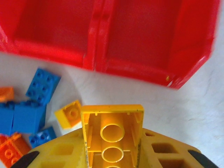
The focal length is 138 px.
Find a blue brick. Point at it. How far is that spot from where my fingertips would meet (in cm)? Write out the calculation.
Where the fingertips would meet: pixel (112, 136), depth ≈ 9.3 cm
Blue brick: pixel (42, 85), depth ≈ 19.9 cm
Forward = object depth - fingertip depth = 19.9 - 9.3 = 10.6 cm
Right of the fingertips ≈ -10.0 cm
Down from the fingertips ≈ -3.3 cm
Straight-line distance = √(forward² + right² + down²) = √(10.6² + (-10.0)² + (-3.3)²) = 14.9 cm
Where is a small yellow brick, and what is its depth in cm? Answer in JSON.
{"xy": [70, 113], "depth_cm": 20.2}
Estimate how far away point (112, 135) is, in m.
0.079
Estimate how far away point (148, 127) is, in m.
0.226
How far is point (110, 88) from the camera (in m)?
0.223
